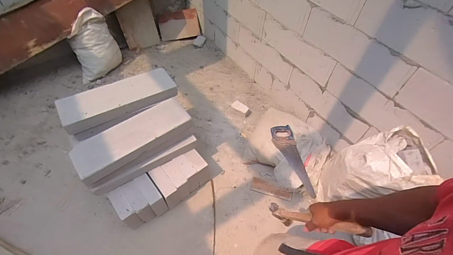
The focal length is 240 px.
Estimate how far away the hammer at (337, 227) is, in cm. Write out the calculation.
Edge pixels: (269, 210), (371, 235)
Real size across the view ~ 29.6 cm
Size in the image = sqrt((371 - 269)**2 + (235 - 210)**2) = 105 px
Distance from the camera = focal length * real size / size in the image = 240 * 29.6 / 105 = 67.7 cm
